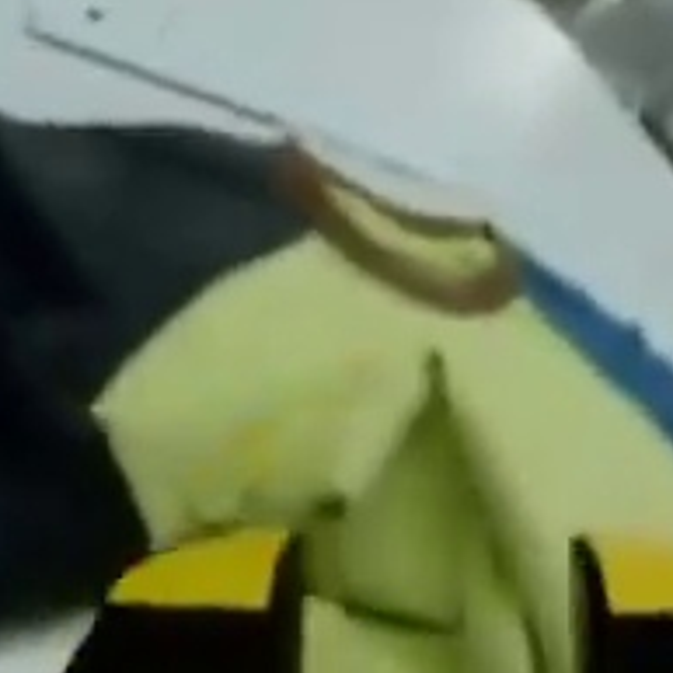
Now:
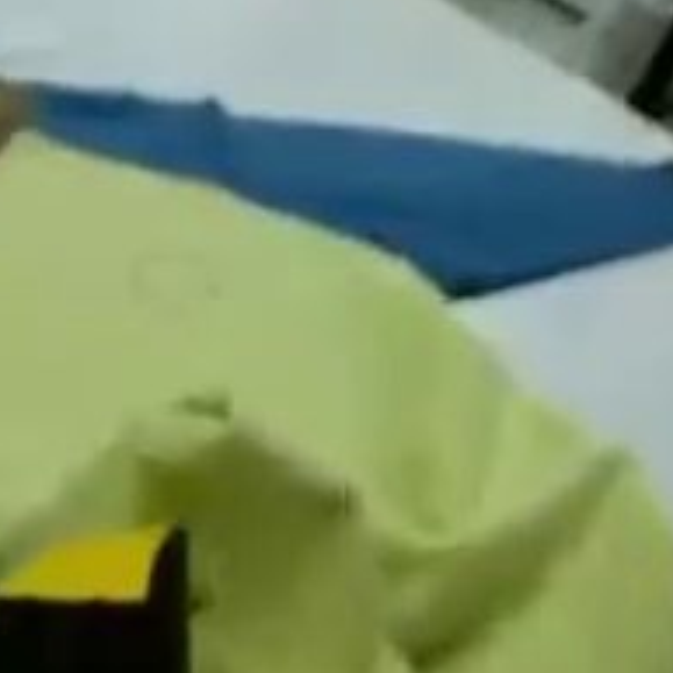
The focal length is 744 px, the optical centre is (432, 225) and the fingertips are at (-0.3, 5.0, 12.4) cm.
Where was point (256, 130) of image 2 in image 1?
[658, 369]
